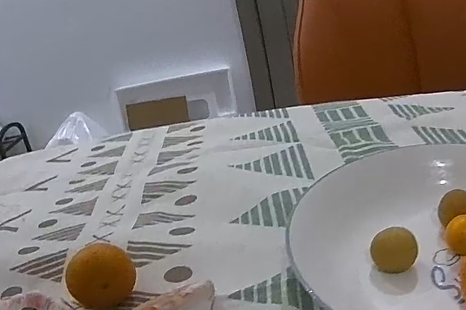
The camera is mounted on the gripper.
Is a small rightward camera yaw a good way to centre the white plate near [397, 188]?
yes

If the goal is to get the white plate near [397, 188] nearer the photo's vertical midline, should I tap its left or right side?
right

